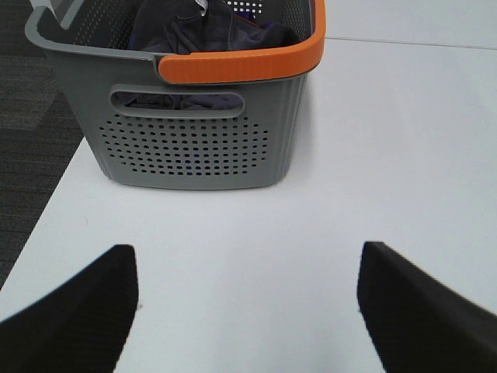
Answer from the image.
Operator: How far does the grey perforated basket at 193,148 sit to either side of the jaws?
Robot: My estimate is 5.1 cm left.
Operator: Along the approach axis only, how far from the fingertips to the grey perforated basket at 193,148?
Robot: Estimated 27.5 cm.
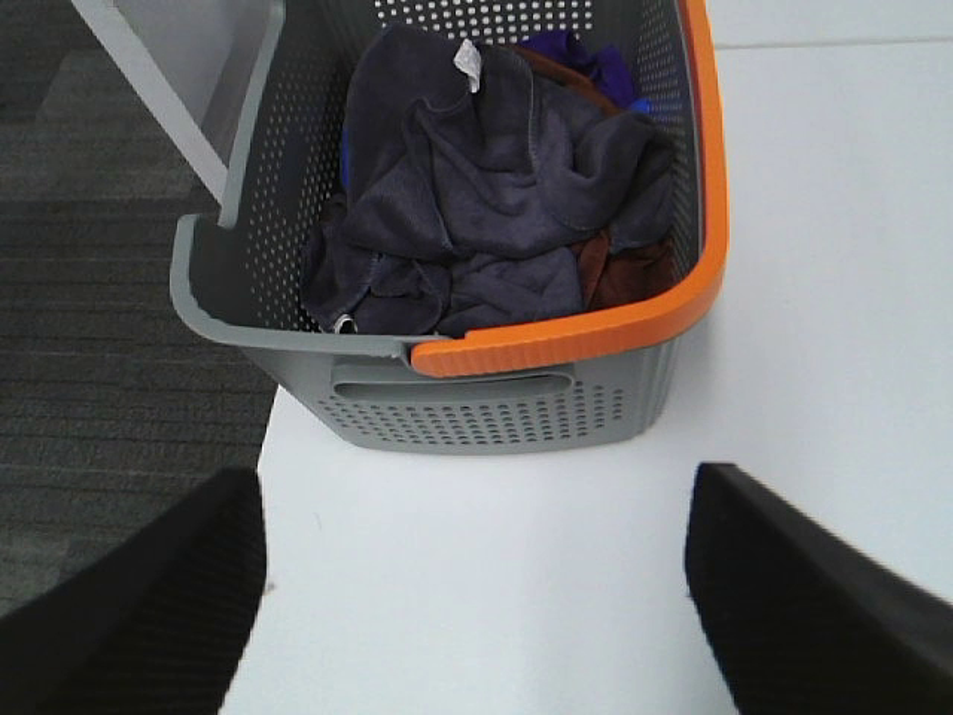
Operator: How far does the dark charcoal-grey towel at 477,195 sit to either side of the jaws?
Robot: My estimate is 0.8 cm right.
Operator: Along the approach axis only, how far from the fingertips to the dark charcoal-grey towel at 477,195?
Robot: Estimated 40.6 cm.
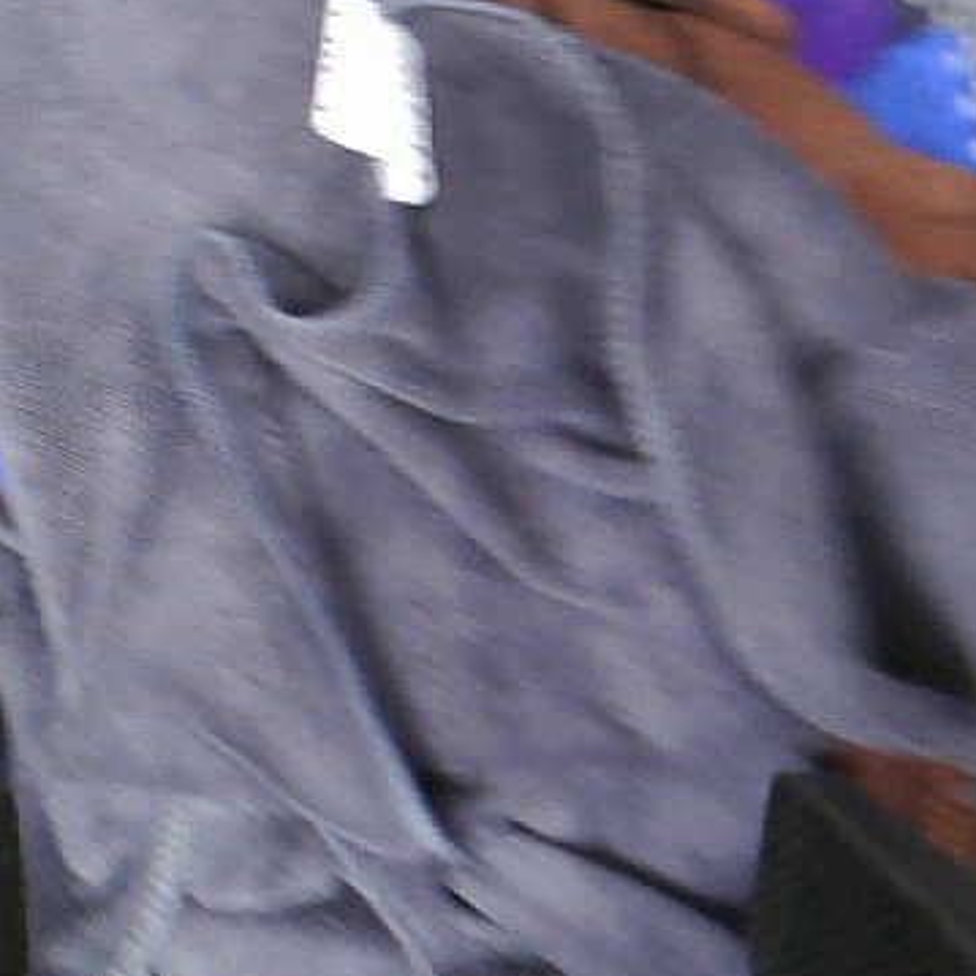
Operator: How far does the towel at 444,555 sit to either side of the jaws?
Robot: My estimate is 1.5 cm right.
Operator: Along the approach axis only, how far from the fingertips to the towel at 444,555?
Robot: Estimated 15.9 cm.
